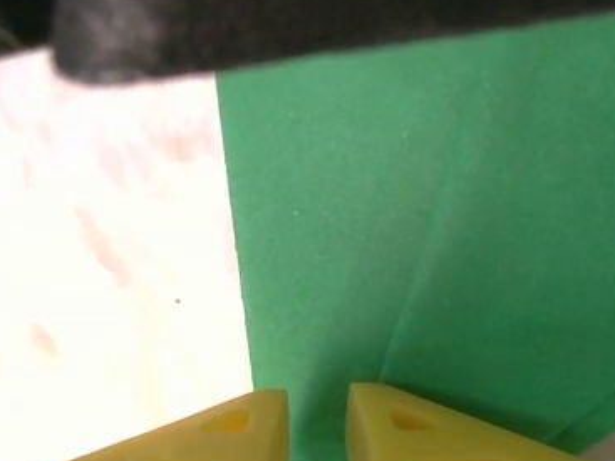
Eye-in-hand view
### How much should the end effector move right or left, up or down, and forward or back to get to the green sheet at (x=488, y=223)? Measure in cm.
right: 2.0 cm, then up: 3.2 cm, then forward: 0.1 cm

